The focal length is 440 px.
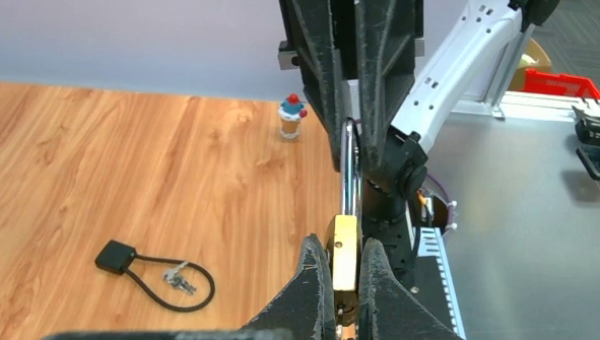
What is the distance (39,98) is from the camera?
2.478ft

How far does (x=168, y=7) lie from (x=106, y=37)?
12.5 centimetres

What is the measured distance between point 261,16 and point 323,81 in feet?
2.04

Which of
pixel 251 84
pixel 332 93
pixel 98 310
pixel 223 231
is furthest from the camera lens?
pixel 251 84

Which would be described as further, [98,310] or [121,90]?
[121,90]

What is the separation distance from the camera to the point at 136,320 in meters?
0.49

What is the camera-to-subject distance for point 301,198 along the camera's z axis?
24.79 inches

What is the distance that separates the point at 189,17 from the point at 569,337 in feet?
2.40

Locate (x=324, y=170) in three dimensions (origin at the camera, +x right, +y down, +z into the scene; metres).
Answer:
(0.039, 0.000, 0.673)

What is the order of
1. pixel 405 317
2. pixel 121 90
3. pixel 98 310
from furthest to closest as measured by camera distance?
pixel 121 90 → pixel 98 310 → pixel 405 317

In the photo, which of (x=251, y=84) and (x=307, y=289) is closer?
(x=307, y=289)

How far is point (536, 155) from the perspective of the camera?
725 mm

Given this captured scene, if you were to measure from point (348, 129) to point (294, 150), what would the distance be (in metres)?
0.53

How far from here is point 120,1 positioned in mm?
749

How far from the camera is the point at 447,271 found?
546 mm

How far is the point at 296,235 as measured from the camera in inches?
22.87

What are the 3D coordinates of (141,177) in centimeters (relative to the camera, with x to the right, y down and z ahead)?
(-21.9, 1.1, 64.4)

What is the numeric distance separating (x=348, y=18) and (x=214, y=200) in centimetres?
44.7

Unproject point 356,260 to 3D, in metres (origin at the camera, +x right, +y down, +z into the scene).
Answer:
(0.016, 0.025, 0.119)

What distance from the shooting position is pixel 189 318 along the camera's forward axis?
1.624ft

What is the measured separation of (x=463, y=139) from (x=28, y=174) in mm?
661

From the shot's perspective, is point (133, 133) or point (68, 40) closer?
point (133, 133)

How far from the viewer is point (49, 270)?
1.748 feet
